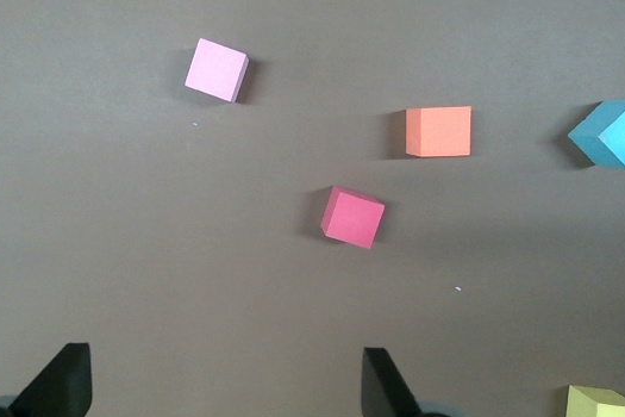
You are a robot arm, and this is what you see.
- the yellow block at [600, 416] z-depth (metres): 0.611
- the blue block at [602, 136] z-depth (metres): 0.550
- the orange block at [438, 131] z-depth (metres): 0.559
- the pink block at [219, 66] z-depth (metres): 0.554
